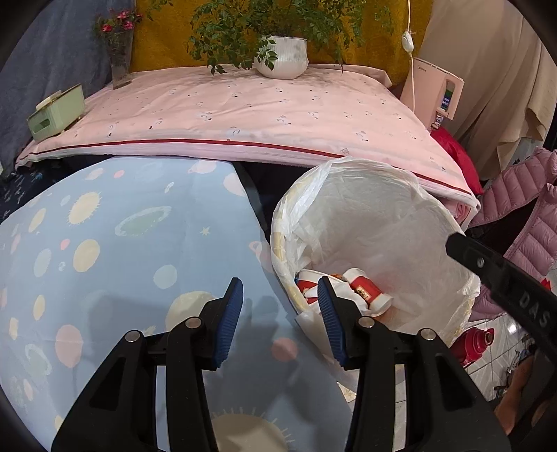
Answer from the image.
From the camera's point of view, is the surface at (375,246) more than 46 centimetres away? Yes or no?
No.
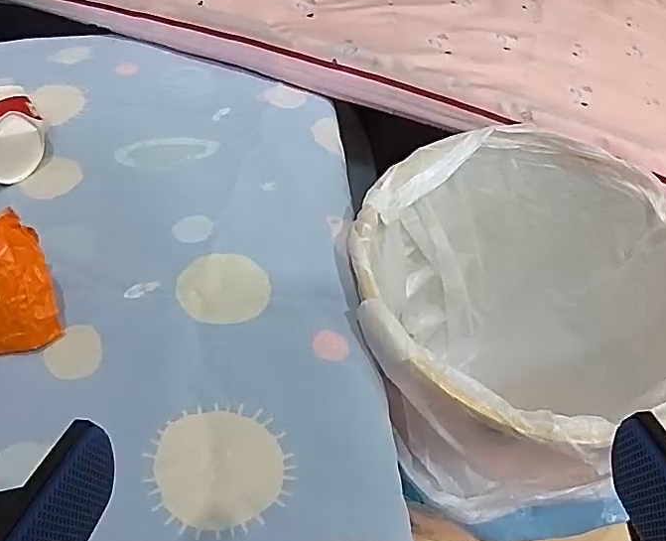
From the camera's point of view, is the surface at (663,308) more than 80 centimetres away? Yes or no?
No.
